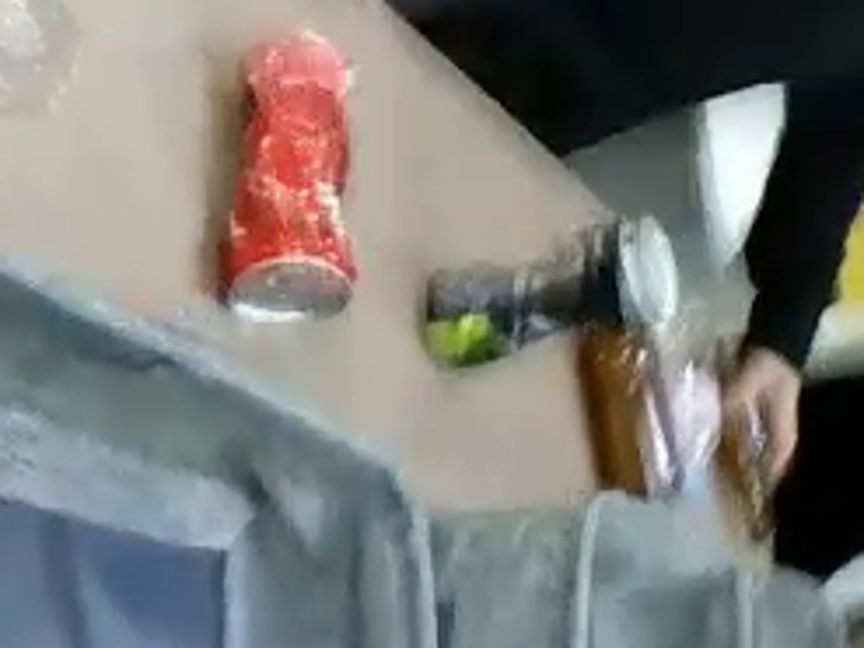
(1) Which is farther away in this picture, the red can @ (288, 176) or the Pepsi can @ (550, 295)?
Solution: the Pepsi can
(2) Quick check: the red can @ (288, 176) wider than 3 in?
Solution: no
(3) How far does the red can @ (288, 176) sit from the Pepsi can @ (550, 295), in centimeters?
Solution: 17.6 cm
